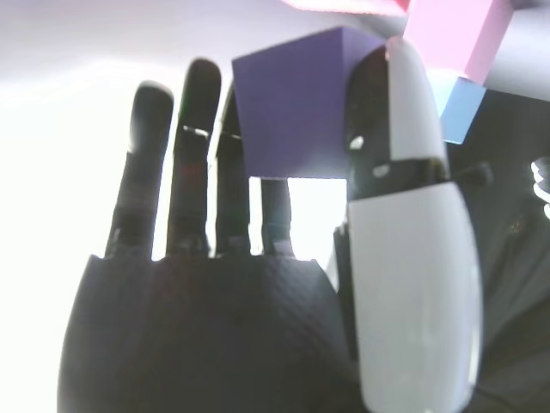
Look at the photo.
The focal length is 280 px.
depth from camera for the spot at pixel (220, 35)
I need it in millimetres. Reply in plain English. Measured from the camera, the spot at pixel (220, 35) is 229 millimetres away.
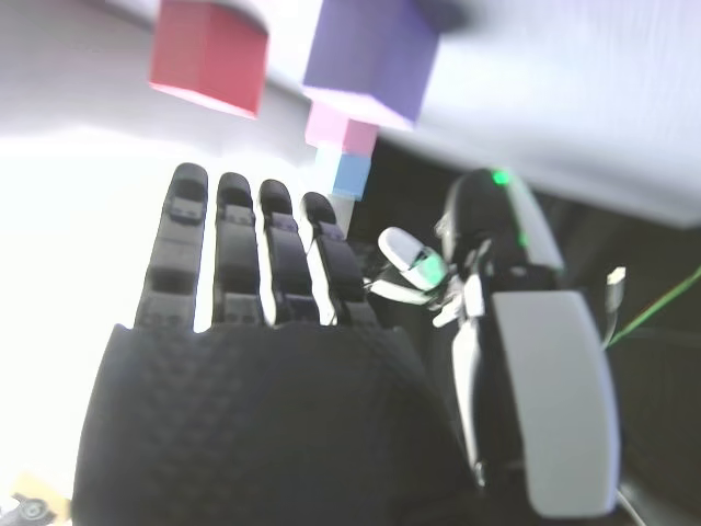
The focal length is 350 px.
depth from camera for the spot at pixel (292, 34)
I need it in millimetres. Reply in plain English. Measured from the camera, the spot at pixel (292, 34) is 252 millimetres away.
